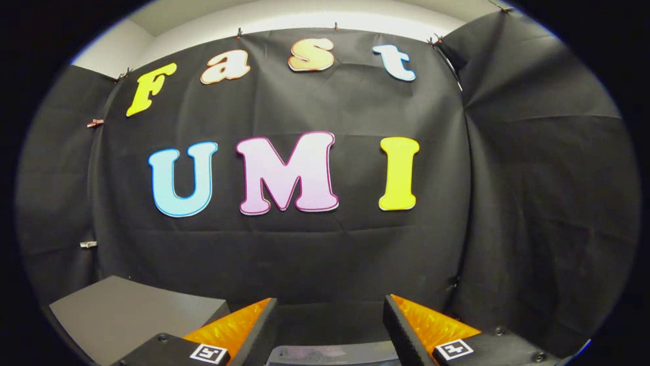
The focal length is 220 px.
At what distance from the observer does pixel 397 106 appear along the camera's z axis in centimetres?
78.4

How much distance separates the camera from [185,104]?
0.72 meters

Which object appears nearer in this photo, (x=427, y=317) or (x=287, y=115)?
(x=427, y=317)

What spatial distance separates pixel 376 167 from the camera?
0.76m

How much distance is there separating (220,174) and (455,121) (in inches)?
38.18

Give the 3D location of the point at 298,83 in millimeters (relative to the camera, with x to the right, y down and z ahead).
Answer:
(-102, -450, 761)

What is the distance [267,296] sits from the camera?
27.97 inches

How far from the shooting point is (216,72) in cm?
73.9

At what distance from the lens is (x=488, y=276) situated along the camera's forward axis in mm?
585

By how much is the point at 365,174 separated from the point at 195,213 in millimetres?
654

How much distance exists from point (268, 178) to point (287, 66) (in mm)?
535

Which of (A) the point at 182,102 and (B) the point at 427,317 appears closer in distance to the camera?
(B) the point at 427,317

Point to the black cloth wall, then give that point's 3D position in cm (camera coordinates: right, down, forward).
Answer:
(300,250), at (-9.0, 27.4, 73.3)

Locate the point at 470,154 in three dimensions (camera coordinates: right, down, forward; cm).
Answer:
(60.6, -16.4, 76.1)

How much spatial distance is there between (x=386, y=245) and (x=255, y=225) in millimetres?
485

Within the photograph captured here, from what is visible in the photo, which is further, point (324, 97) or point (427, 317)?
point (324, 97)

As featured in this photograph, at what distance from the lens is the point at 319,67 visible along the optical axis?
2.524 ft

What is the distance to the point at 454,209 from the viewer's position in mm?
766
